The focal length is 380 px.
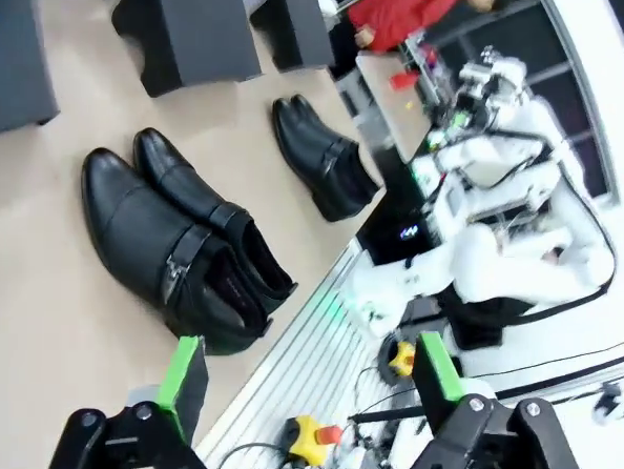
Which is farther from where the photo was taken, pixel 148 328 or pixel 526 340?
pixel 526 340

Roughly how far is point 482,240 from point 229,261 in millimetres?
653

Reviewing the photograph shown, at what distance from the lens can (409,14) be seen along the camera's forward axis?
1.77m

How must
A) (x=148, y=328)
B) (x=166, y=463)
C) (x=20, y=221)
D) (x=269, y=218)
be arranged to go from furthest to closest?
(x=269, y=218)
(x=148, y=328)
(x=20, y=221)
(x=166, y=463)

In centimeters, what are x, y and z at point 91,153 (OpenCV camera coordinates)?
(-23.5, -8.7, 35.4)

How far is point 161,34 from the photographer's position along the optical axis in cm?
43.6

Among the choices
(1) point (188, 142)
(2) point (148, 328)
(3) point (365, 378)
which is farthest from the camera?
(3) point (365, 378)

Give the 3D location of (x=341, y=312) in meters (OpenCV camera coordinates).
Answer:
(0.078, 0.204, 0.981)

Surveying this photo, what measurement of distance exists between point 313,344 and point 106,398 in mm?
573

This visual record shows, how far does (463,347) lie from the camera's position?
2586 mm

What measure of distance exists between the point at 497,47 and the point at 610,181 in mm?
2104

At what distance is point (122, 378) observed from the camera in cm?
34.1

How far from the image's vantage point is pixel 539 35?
3384mm

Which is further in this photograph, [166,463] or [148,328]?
[148,328]

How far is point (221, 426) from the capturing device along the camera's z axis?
0.57 metres

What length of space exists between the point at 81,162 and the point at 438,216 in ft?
6.44

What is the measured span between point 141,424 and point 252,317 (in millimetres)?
317

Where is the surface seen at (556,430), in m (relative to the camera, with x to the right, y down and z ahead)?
(0.066, 0.053, 0.078)

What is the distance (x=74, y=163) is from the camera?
36.4cm

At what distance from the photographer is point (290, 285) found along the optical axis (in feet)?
1.49

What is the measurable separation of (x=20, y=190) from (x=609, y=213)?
4.79 m

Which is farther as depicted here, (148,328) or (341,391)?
(341,391)

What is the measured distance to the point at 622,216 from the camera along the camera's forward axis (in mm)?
3234
